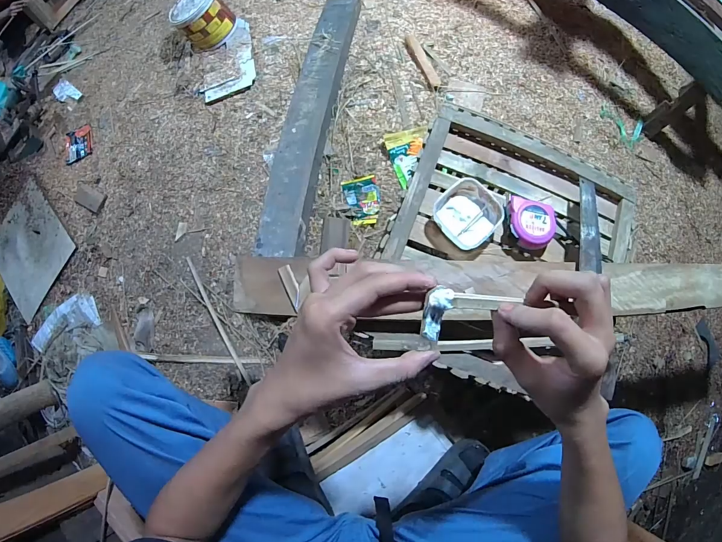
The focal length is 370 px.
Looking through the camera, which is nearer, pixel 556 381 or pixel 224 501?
pixel 556 381

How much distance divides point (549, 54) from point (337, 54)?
0.729 meters

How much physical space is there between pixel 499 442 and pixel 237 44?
4.857 ft

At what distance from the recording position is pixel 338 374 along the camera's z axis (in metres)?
0.248

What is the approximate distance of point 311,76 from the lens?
38.13 inches

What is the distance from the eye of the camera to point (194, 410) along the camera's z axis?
37.0cm

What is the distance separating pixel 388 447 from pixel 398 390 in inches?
8.24

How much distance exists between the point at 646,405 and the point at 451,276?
0.923m

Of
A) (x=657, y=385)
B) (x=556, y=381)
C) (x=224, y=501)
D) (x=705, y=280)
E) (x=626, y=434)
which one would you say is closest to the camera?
(x=556, y=381)

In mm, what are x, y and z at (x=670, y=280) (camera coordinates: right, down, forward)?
(526, 21, 474)

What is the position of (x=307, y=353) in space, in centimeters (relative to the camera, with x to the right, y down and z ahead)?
(-3.7, 5.6, 24.6)

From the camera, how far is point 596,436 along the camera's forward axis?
0.242m

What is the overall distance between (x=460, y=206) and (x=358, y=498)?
56.4cm

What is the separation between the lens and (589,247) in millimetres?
488

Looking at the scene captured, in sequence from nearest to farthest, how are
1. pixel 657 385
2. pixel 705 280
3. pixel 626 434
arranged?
1. pixel 626 434
2. pixel 705 280
3. pixel 657 385

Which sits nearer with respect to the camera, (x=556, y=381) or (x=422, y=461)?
(x=556, y=381)

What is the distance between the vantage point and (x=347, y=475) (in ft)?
2.072

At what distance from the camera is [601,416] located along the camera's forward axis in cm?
24.4

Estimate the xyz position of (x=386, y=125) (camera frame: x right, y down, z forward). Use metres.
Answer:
(0.068, -0.415, 1.006)

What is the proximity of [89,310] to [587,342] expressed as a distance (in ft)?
3.915

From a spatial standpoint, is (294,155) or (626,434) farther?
(294,155)

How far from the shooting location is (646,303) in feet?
1.541

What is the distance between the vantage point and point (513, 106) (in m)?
1.011
